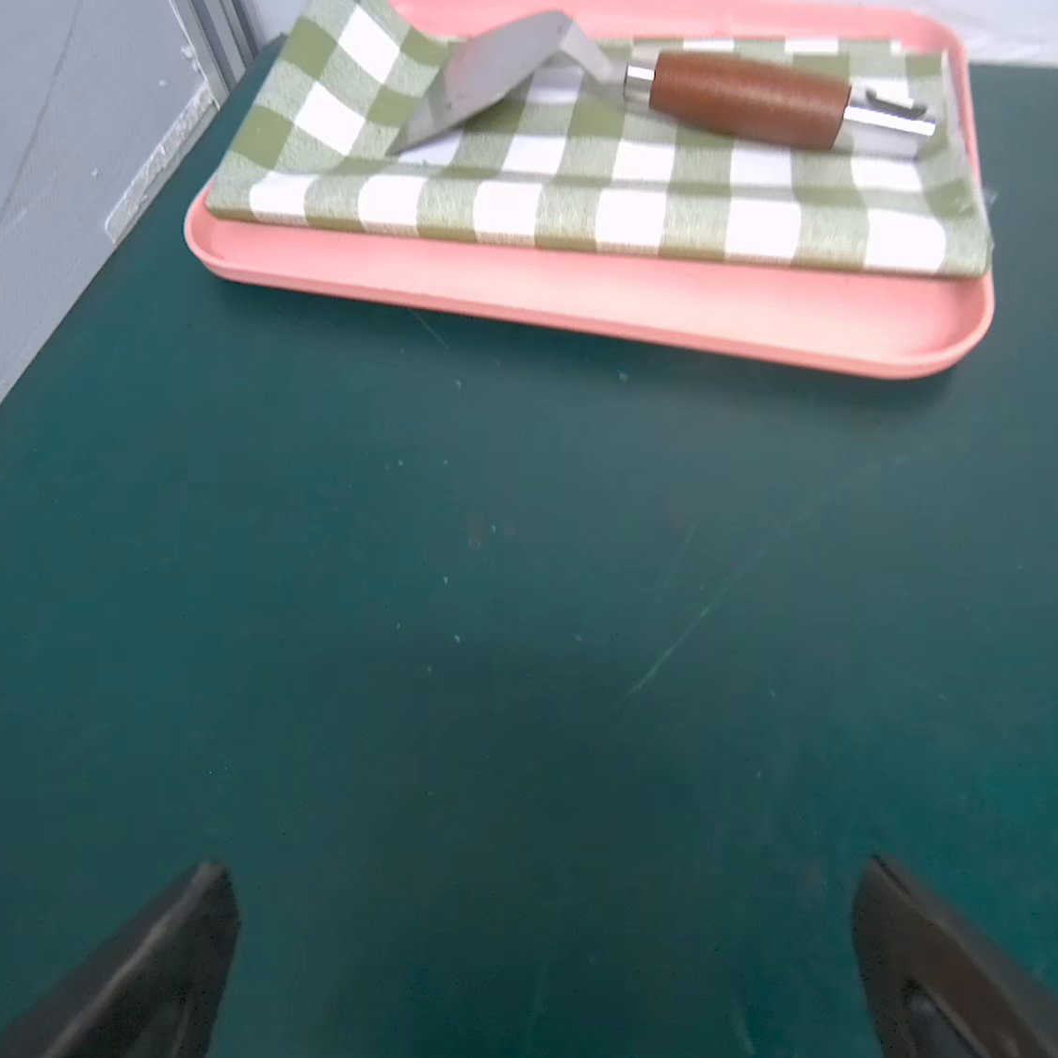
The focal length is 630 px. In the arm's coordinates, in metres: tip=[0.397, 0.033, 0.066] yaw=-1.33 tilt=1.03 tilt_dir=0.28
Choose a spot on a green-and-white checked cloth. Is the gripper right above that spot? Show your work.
Green-and-white checked cloth: at (623, 205)
Going straight down, the gripper lands at: (559, 930)
Gap right in the picture ≈ 0.027 m
Gap up in the picture ≈ 0.206 m
Picture right, in the arm's axes = (cos(yaw), sin(yaw)) = (cos(-1.33), sin(-1.33)) = (0.238, -0.971)
Picture up, in the arm's axes = (-sin(yaw), cos(yaw)) = (0.971, 0.238)
Move = gap right · picture right + gap up · picture up = 0.027 · (0.238, -0.971) + 0.206 · (0.971, 0.238) = (0.206, 0.023) m
Target = tip + move = (0.397, 0.033) + (0.206, 0.023) = (0.603, 0.056) m
Distance to move = √(0.206² + 0.023²) = 0.207 m
Lined up (within 0.02 m)? 0.207 ≥ 0.02, so no
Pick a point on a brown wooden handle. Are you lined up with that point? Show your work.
Brown wooden handle: at (745, 97)
Going straight down, the gripper lands at: (559, 930)
Gap right in the picture ≈ 0.079 m
Gap up in the picture ≈ 0.269 m
Picture right, in the arm's axes = (cos(yaw), sin(yaw)) = (cos(-1.33), sin(-1.33)) = (0.238, -0.971)
Picture up, in the arm's axes = (-sin(yaw), cos(yaw)) = (0.971, 0.238)
Move = gap right · picture right + gap up · picture up = 0.079 · (0.238, -0.971) + 0.269 · (0.971, 0.238) = (0.280, -0.013) m
Target = tip + move = (0.397, 0.033) + (0.280, -0.013) = (0.677, 0.020) m
Distance to move = √(0.280² + (-0.013)²) = 0.280 m
Lined up (within 0.02 m)? 0.280 ≥ 0.02, so no
